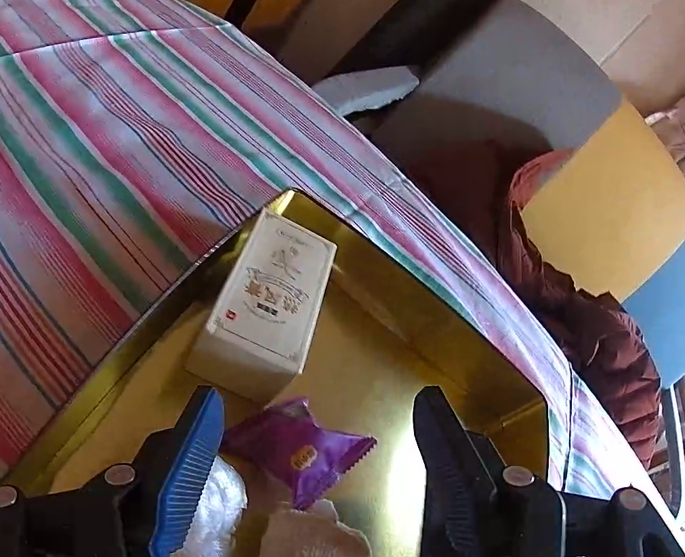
nearer to lens (the purple snack packet at pixel (x=303, y=450) / the gold tin at pixel (x=469, y=352)): the purple snack packet
depth at the striped cloth at pixel (x=9, y=175): 0.20 metres
depth reading for the maroon jacket at pixel (x=598, y=338): 0.64 metres
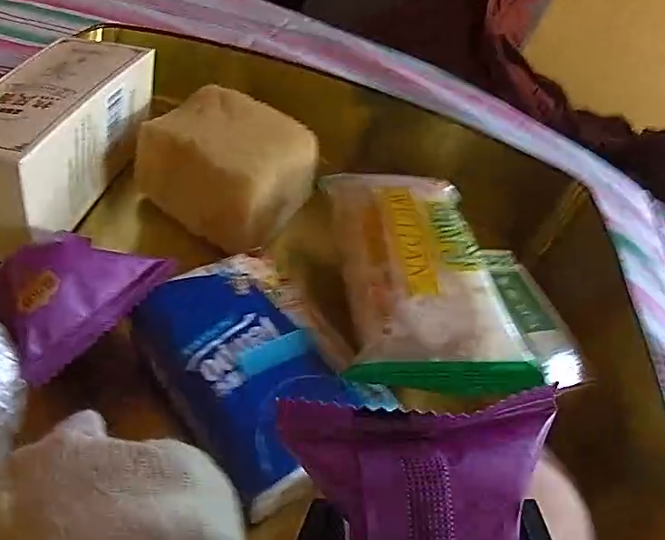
nearer to lens (the gold tray at pixel (x=618, y=300) / the crinkled purple snack packet at pixel (x=427, y=504)): the crinkled purple snack packet
depth at the spot at pixel (x=40, y=188): 0.17 metres
depth reading for the spot at pixel (x=214, y=187): 0.21 metres
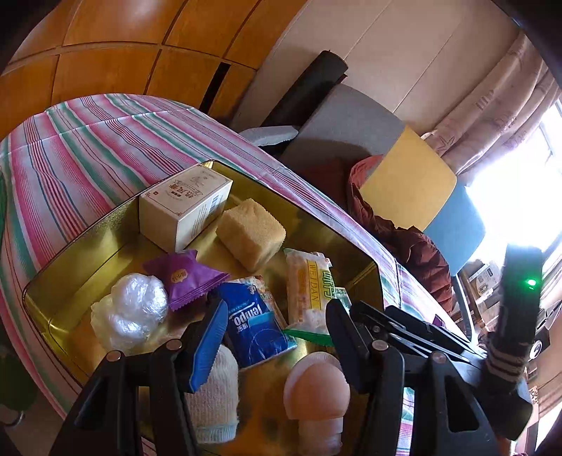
nearer to lens (the Weidan snack at pixel (x=309, y=288) / the purple packet at pixel (x=183, y=277)): the purple packet
depth at the crumpled plastic bag at pixel (x=130, y=312): 0.11 metres
depth reading for the blue Tempo tissue pack at pixel (x=256, y=326): 0.16 metres
